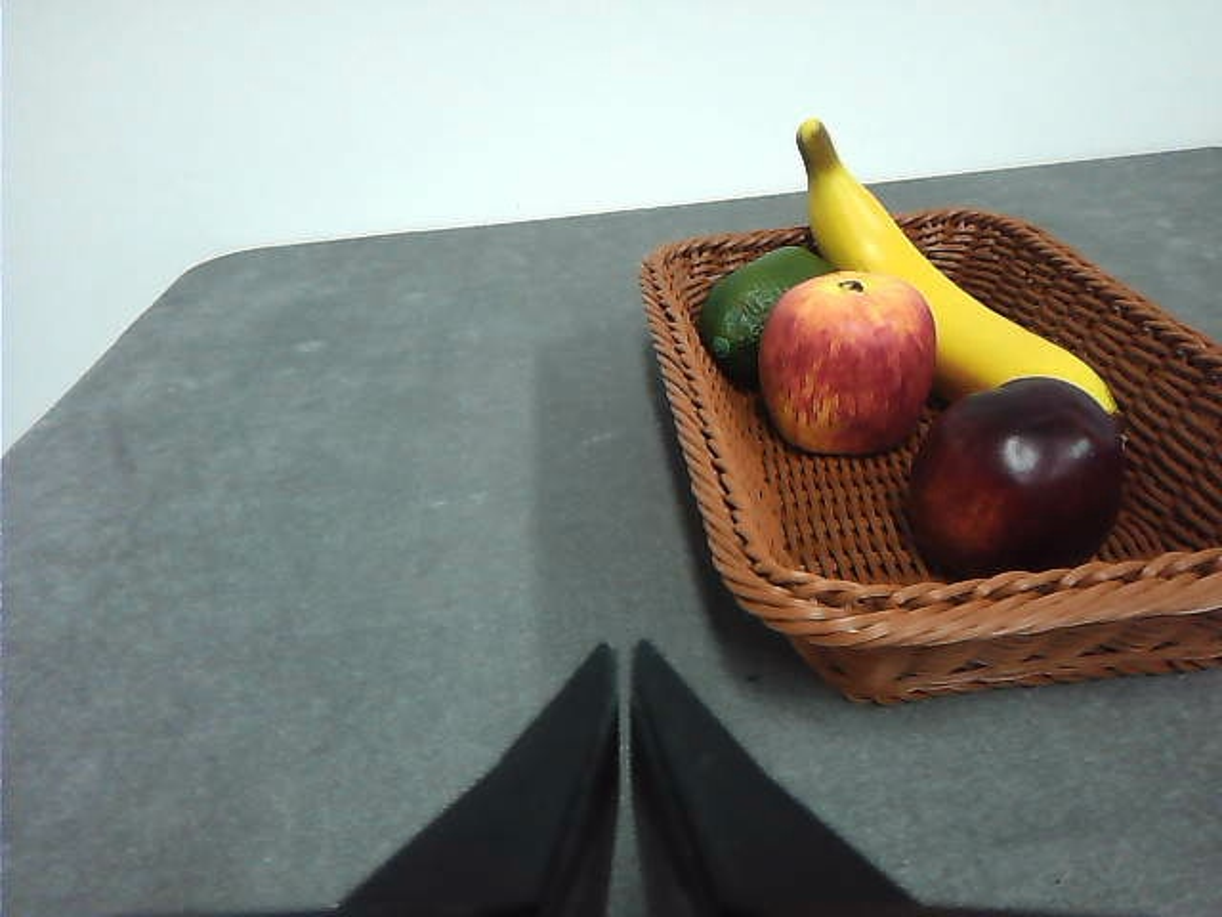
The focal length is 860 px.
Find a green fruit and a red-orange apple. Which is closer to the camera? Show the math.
Green fruit: pixel (739, 300), depth: about 38.9 cm
Red-orange apple: pixel (846, 344), depth: about 32.2 cm
Comparison: 32.2 < 38.9
Closer to the camera: red-orange apple
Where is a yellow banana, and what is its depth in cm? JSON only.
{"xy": [986, 352], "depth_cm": 34.8}
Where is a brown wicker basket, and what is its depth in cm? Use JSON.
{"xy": [808, 530], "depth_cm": 32.1}
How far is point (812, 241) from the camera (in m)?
0.441
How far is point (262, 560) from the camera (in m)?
0.348
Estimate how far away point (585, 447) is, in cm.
40.4
